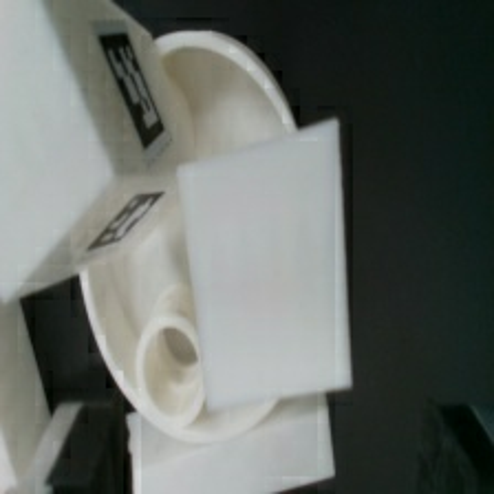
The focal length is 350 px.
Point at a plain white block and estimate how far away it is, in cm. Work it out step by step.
Pixel: (265, 221)
Edges: (193, 275), (341, 256)
Apparent span = sqrt((341 - 193)^2 + (275 - 256)^2) = 149 px
Actual span ≈ 3.3 cm
Depth = focal length * actual span / apparent span = 350 * 3.3 / 149 = 7.8 cm
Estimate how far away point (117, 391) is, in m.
0.196
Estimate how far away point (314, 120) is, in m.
0.163
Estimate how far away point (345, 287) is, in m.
0.080
